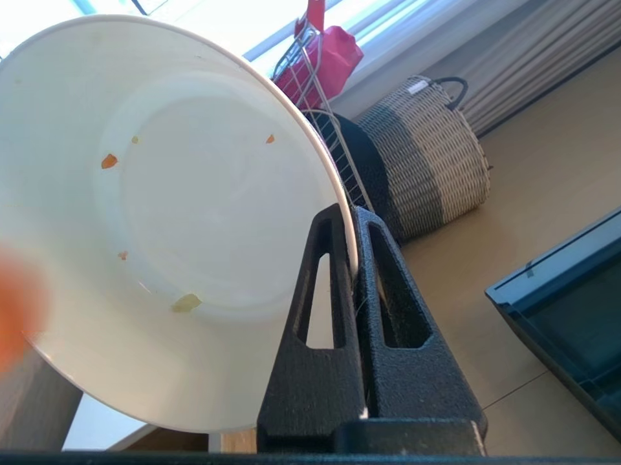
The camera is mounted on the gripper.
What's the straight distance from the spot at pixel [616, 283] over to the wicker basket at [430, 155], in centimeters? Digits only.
48.3
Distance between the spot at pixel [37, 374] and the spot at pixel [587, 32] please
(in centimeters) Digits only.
155.4
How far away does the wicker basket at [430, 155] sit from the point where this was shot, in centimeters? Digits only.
102.5
